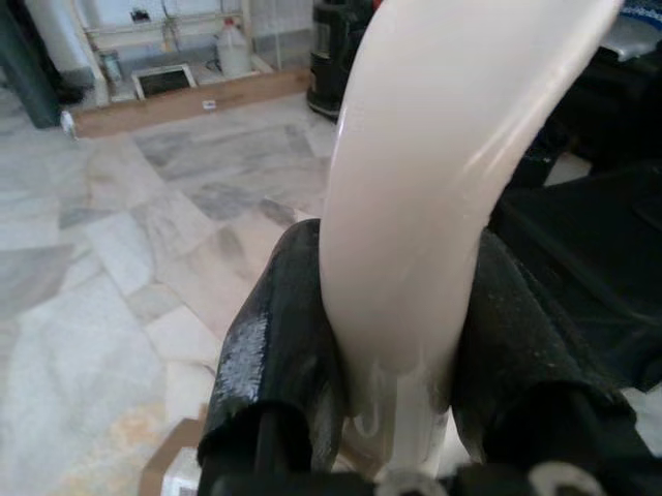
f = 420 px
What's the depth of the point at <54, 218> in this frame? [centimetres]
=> Close to 122.0 cm.
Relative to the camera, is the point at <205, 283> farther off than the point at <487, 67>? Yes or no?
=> yes
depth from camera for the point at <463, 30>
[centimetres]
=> The camera is 8.4 cm from the point at <463, 30>.
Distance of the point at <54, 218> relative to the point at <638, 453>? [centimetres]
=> It's about 144.4 cm.
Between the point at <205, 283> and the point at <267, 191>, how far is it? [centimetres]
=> Roughly 38.5 cm in a straight line.
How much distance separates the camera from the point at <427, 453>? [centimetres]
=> Looks like 7.8 cm.
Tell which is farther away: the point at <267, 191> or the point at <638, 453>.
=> The point at <267, 191>, by depth.
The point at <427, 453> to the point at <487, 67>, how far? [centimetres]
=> About 7.7 cm, straight-line.
